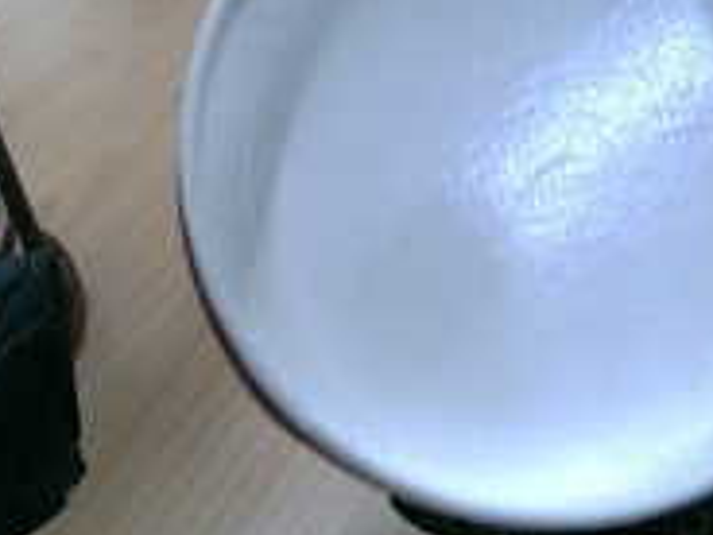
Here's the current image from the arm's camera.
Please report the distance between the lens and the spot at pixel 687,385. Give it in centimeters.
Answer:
8.6
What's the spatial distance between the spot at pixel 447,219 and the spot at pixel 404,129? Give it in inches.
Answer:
0.4
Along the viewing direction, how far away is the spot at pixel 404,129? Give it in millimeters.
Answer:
91
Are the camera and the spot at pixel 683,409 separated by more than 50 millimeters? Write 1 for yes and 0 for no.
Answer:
1
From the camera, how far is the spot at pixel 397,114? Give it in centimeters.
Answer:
9.1
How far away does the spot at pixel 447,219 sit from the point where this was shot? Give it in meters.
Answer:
0.090
